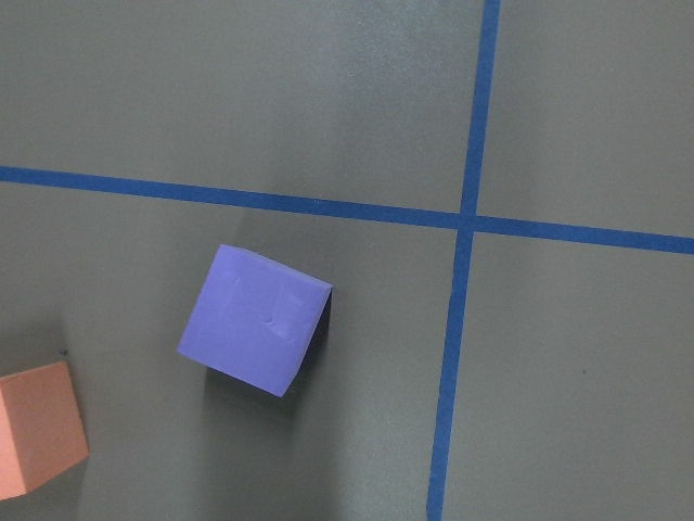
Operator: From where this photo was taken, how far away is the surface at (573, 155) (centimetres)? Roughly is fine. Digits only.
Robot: 31
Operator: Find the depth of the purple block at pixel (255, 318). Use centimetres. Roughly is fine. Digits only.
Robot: 26
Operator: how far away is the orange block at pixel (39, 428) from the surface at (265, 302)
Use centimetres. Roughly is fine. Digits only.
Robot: 16
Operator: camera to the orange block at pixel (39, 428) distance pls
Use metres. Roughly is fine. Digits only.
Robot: 0.29
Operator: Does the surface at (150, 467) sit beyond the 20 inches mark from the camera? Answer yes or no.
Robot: no
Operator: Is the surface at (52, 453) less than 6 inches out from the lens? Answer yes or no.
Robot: no
